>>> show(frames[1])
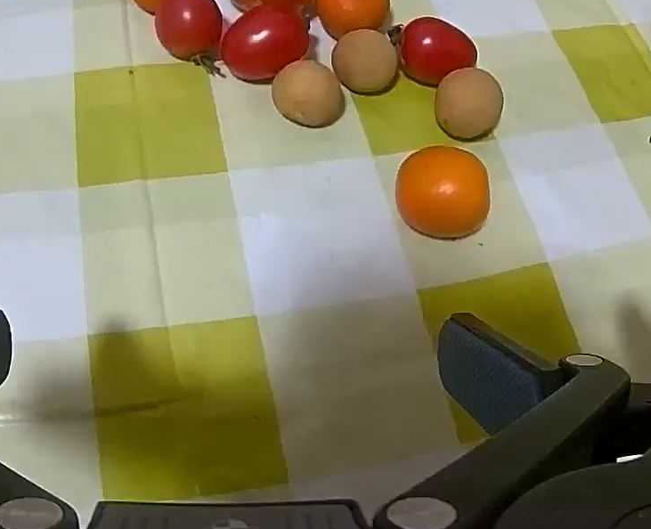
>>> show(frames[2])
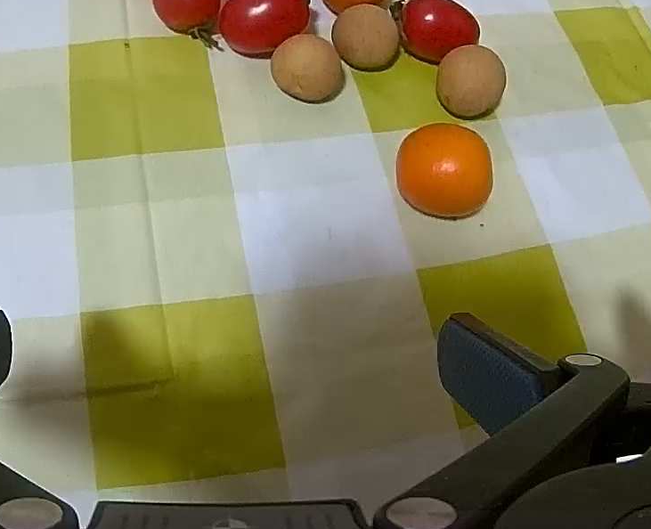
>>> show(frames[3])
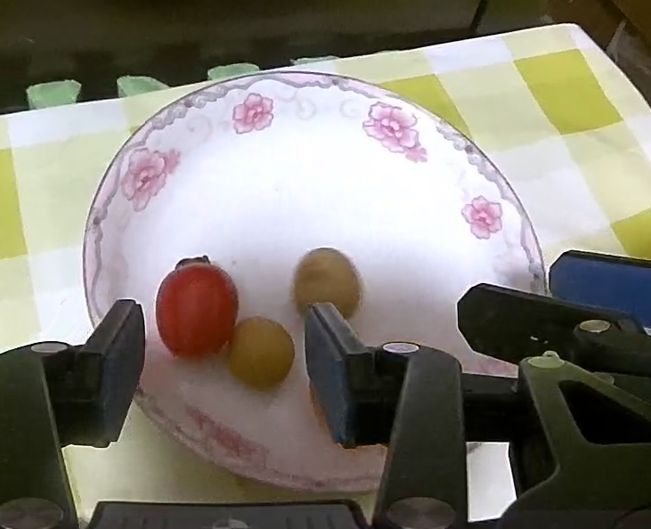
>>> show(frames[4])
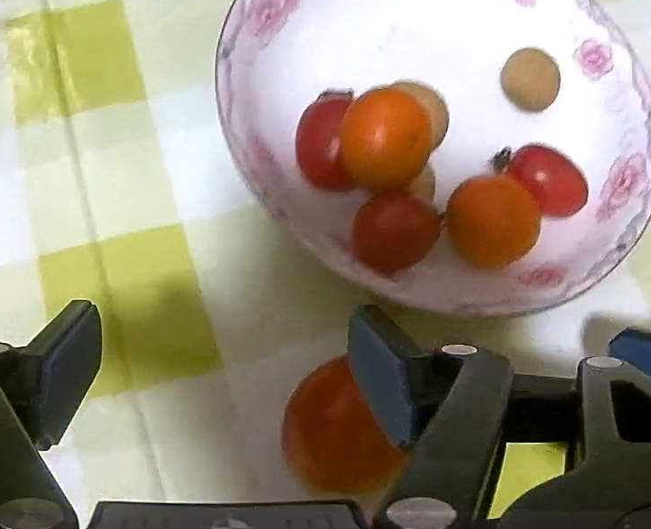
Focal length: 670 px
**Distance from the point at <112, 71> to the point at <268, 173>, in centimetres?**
8.8 centimeters

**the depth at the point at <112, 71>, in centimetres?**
25.5 centimeters

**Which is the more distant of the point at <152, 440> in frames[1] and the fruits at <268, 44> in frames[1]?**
the fruits at <268, 44> in frames[1]

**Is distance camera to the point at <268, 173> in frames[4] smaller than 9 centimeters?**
no

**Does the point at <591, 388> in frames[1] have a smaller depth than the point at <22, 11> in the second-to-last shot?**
yes

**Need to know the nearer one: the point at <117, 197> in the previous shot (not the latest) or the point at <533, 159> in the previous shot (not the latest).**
the point at <117, 197> in the previous shot (not the latest)

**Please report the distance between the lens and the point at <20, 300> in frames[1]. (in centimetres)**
20.4 centimeters

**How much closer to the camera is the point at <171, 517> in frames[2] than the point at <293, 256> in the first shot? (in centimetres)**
16.7 centimeters

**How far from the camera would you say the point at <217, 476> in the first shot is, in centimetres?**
19.4 centimeters

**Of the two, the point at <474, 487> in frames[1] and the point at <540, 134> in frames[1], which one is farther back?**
the point at <540, 134> in frames[1]

